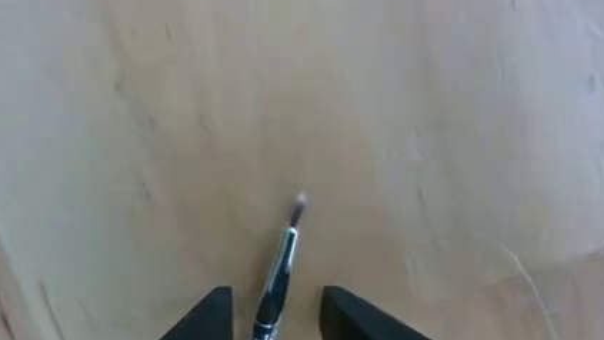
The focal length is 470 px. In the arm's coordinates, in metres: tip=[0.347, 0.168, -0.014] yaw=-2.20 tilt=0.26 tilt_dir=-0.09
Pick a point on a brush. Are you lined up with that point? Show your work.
Brush: pixel (274, 286)
Spot straight below the gripper: (287, 308)
Gap right in the image ≈ -0.003 m
Gap up in the image ≈ 0.006 m
Image right, in the arm's axes = (cos(yaw), sin(yaw)) = (cos(-2.20), sin(-2.20)) = (-0.589, -0.808)
Image up, in the arm's axes = (-sin(yaw), cos(yaw)) = (0.808, -0.589)
Move = gap right * image right + gap up * image up = -0.003 * (-0.589, -0.808) + 0.006 * (0.808, -0.589) = (0.007, -0.001) m
Goal = tip + move = (0.347, 0.168) + (0.007, -0.001) = (0.354, 0.167) m
Distance to move = sqrt(0.007^2 + (-0.001)^2) = 0.007 m
Lined up (within 0.02 m)? 0.007 < 0.02, so yes
